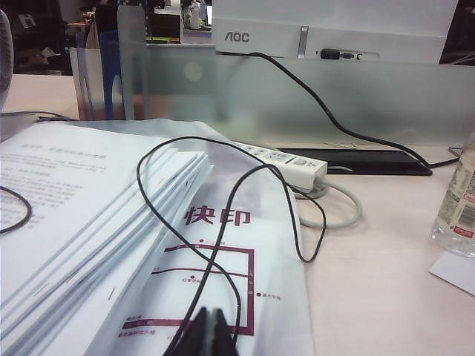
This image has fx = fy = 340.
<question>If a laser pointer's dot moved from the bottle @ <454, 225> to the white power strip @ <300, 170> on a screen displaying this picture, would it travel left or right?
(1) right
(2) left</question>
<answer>(2) left</answer>
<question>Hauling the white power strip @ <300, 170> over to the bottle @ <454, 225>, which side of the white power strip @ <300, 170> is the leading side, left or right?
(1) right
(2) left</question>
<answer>(1) right</answer>
